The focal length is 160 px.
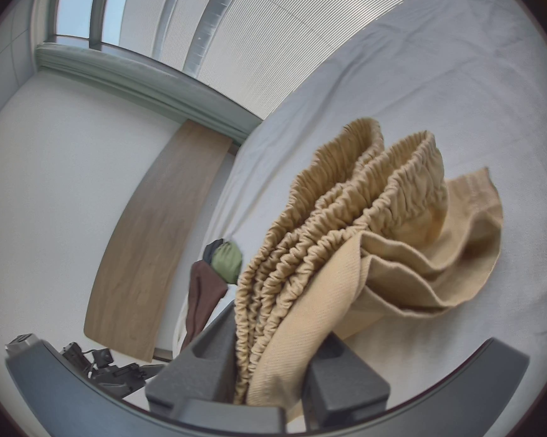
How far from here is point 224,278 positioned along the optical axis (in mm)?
368

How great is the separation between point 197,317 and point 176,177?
2.652ft

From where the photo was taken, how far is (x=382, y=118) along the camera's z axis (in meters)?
0.195

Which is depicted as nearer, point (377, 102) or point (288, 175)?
point (377, 102)

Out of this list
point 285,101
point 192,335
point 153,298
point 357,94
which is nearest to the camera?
point 357,94

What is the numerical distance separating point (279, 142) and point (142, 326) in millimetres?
1042

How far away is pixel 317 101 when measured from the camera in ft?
1.337

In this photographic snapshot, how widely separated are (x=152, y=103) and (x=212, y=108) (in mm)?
506

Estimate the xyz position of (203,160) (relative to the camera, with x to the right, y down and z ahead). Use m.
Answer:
(-0.464, -0.381, 0.990)

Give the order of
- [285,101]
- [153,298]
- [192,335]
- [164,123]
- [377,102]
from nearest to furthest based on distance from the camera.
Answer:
1. [377,102]
2. [192,335]
3. [153,298]
4. [285,101]
5. [164,123]

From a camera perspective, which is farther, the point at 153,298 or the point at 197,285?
the point at 153,298

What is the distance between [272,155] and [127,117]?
1.198m

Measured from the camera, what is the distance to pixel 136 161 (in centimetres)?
79.9

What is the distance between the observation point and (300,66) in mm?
678

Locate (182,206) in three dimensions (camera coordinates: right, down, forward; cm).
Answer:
(-51.8, -6.5, 85.5)

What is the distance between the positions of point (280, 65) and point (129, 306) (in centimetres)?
149.4

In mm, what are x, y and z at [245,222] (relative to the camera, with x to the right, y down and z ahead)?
(-81, 12, 470)

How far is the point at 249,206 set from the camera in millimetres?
490

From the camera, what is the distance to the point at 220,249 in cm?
43.0

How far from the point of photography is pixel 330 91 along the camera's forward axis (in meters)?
0.360

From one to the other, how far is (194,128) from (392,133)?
4.016 ft

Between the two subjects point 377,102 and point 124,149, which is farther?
point 124,149

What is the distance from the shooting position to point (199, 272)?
43.0 cm
